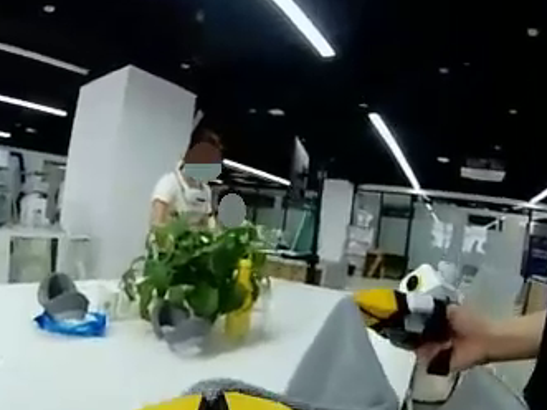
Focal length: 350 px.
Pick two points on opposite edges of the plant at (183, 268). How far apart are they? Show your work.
Real size ≈ 36.2 cm
Edge pixels: (130, 266), (264, 273)
Size in pixels = sqrt((264 - 130)^2 + (273 - 266)^2) = 134 px
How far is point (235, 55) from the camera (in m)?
3.215
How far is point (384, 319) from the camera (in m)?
0.337
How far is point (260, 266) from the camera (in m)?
0.929
